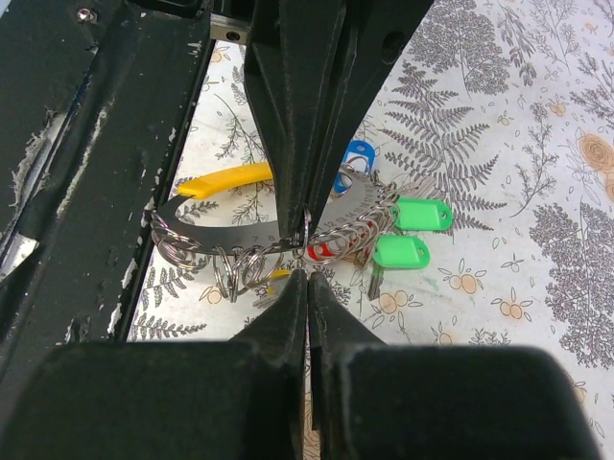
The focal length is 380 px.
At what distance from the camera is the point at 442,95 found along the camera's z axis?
306 millimetres

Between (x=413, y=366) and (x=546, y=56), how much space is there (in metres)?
0.437

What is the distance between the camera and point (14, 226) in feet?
0.628

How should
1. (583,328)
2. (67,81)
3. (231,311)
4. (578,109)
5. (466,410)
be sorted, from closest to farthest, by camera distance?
(466,410), (231,311), (67,81), (583,328), (578,109)

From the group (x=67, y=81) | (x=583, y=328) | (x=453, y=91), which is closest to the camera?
(x=67, y=81)

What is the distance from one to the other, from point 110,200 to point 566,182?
33.4 centimetres

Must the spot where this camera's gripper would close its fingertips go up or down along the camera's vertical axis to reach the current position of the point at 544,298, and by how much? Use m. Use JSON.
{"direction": "down", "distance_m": 0.025}

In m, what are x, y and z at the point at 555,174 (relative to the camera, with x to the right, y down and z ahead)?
(0.199, -0.048, 0.302)

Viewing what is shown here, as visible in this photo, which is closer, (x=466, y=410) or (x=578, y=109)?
(x=466, y=410)

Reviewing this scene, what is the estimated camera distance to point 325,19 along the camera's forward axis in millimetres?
111

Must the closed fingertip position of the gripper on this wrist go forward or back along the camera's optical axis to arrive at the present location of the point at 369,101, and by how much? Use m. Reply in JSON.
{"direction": "back", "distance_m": 0.019}

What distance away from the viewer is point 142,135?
230mm

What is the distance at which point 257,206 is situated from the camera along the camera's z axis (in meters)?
0.230

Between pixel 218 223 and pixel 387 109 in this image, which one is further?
pixel 387 109

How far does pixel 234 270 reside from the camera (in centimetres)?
14.8

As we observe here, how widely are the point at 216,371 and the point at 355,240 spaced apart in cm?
15.2

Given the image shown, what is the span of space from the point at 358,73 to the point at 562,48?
0.370m

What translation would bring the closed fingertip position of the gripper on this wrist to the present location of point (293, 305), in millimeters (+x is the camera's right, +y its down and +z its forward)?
(-4, 1, -45)

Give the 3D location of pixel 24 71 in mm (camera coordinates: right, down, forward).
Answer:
(-172, -98, 223)

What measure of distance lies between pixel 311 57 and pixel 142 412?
0.368 ft

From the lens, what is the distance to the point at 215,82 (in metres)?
0.258

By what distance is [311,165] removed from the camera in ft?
0.458

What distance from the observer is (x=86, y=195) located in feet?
0.684

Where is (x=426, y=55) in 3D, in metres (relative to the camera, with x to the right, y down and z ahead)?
(0.100, -0.154, 0.321)

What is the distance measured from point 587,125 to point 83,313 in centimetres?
41.7

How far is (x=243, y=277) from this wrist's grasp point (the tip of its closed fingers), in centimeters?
2.6

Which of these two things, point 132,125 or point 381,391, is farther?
point 132,125
